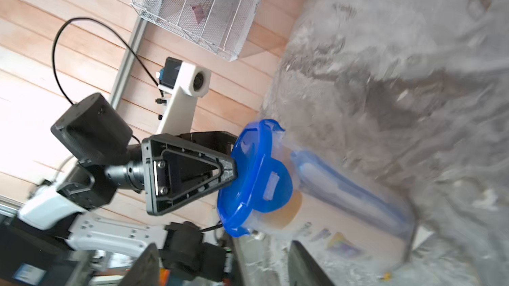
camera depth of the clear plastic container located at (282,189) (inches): 6.1
